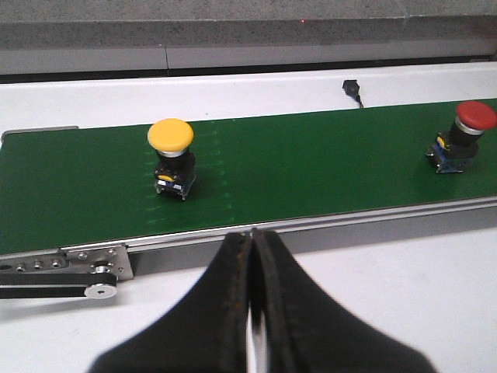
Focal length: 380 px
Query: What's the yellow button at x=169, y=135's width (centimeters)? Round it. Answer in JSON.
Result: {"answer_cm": 4}
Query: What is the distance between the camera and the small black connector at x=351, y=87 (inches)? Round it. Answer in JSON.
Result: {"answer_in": 24}
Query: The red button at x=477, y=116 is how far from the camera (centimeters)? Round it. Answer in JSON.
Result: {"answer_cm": 36}
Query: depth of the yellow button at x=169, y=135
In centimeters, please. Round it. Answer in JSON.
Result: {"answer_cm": 32}
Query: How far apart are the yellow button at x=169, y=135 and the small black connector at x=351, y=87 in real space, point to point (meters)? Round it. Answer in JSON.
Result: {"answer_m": 0.37}
